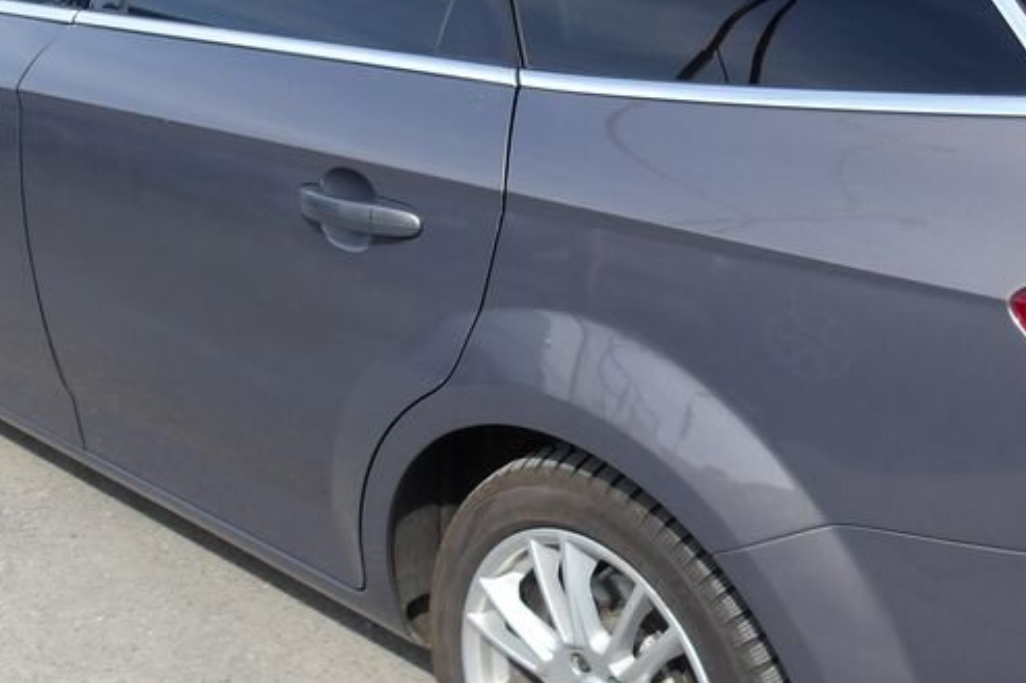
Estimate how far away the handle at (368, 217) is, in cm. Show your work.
Opposite edges: (300, 203), (421, 232)
Physical span: about 15.7 cm
Span in pixels = sqrt((421 - 300)^2 + (232 - 203)^2) = 124 px
Focal length: about 1660 px
Distance from the camera = focal length * physical span / span in pixels = 1660 * 15.7 / 124 = 210.2 cm
